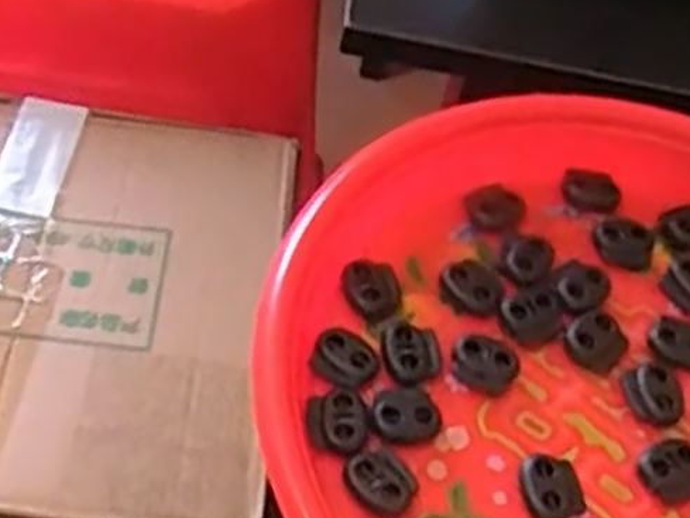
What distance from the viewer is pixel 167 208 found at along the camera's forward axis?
0.700 metres

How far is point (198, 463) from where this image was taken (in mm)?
605

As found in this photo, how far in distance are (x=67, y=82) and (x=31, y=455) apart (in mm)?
309

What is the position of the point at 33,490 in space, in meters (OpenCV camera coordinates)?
(-0.166, 0.123, 0.583)

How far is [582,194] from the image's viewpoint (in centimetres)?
41.2

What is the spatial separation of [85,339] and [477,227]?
1.056ft

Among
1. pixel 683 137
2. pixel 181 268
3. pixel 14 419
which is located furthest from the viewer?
pixel 181 268

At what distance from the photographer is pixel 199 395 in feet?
2.069

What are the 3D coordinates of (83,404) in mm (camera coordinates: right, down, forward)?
(-146, 81, 613)

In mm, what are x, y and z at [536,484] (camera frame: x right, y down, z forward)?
(57, 67, 333)

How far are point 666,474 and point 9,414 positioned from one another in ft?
1.283

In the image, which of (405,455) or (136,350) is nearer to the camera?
(405,455)

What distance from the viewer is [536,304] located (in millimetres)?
373

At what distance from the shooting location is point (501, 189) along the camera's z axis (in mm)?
400

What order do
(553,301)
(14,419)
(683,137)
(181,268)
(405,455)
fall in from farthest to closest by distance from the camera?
(181,268) → (14,419) → (683,137) → (553,301) → (405,455)

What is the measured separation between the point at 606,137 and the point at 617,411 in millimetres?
108

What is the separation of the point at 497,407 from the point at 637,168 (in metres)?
0.117

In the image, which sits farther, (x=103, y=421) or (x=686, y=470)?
(x=103, y=421)

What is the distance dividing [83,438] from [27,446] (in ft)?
0.100

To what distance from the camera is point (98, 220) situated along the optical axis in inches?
27.06

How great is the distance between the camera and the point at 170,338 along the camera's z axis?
652 millimetres

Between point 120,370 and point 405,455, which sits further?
point 120,370

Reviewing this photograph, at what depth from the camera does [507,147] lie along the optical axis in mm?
403
